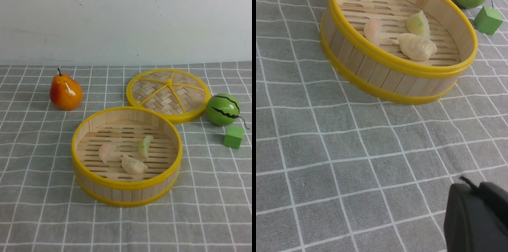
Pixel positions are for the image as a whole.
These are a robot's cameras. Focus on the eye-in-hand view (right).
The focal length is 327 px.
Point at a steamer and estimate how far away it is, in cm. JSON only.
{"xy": [394, 68], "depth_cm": 40.5}
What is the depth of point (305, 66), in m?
0.445
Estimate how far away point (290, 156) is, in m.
0.353
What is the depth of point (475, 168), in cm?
43.1
